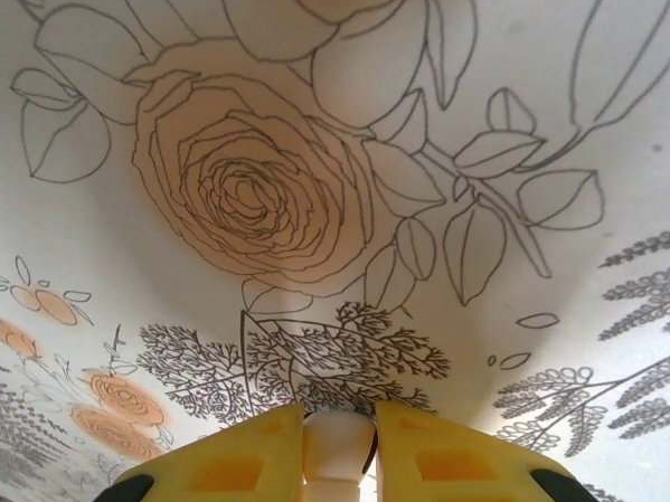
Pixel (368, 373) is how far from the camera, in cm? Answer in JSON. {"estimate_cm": 8.6}
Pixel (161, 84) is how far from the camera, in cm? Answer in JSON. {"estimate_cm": 5.8}
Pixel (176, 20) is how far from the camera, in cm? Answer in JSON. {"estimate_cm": 5.2}
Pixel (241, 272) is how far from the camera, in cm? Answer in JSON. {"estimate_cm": 7.8}
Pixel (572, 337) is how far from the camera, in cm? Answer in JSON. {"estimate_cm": 6.3}
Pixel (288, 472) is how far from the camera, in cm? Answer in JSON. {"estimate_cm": 6.4}
